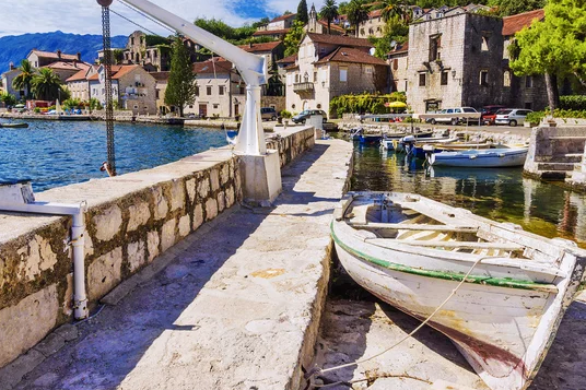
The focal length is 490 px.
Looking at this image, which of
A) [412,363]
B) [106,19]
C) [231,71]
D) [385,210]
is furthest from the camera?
[231,71]

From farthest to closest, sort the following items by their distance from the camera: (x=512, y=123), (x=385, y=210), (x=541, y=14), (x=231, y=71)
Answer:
(x=231, y=71) > (x=541, y=14) > (x=512, y=123) > (x=385, y=210)

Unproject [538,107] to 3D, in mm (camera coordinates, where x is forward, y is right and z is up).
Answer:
(46781, 23584, 8406)

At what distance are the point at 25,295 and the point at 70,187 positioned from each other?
191cm

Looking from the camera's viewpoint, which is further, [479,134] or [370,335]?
[479,134]

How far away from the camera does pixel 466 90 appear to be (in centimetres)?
4657

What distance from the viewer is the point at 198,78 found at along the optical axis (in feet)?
248

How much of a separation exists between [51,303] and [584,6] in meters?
37.2

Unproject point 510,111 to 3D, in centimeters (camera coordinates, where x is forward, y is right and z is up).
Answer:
(4192, 1866, 715)

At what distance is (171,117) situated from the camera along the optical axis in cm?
7574

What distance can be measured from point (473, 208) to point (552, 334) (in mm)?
13767

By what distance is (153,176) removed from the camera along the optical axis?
218 inches

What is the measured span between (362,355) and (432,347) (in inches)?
34.2

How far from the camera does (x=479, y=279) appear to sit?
4.12m

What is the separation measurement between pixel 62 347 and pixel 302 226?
3827 mm

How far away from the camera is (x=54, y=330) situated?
11.1 ft

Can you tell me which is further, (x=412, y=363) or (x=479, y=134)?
(x=479, y=134)

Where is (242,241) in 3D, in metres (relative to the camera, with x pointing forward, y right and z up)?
(5.88, -0.60, -0.56)

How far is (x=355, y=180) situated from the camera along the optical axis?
2202 centimetres

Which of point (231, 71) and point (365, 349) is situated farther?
point (231, 71)

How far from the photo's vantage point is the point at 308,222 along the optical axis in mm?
6937

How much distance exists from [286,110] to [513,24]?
96.3 ft

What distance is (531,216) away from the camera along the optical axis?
1543cm
